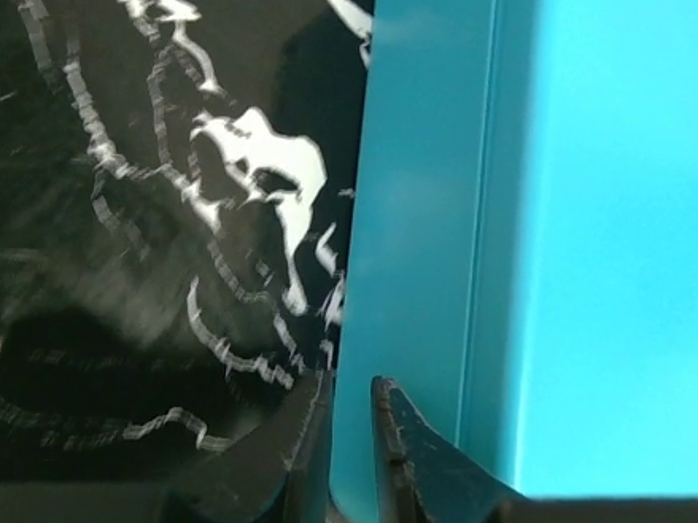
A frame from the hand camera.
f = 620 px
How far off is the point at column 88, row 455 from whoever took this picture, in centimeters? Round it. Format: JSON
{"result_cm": 14}
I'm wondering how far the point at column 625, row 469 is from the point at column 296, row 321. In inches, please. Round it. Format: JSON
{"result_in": 4}
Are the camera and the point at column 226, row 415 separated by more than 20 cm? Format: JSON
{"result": false}
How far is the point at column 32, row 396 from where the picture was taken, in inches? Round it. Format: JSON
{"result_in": 5}
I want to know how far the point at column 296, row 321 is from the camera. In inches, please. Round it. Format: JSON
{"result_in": 7}
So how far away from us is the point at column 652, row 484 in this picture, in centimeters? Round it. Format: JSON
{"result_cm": 15}
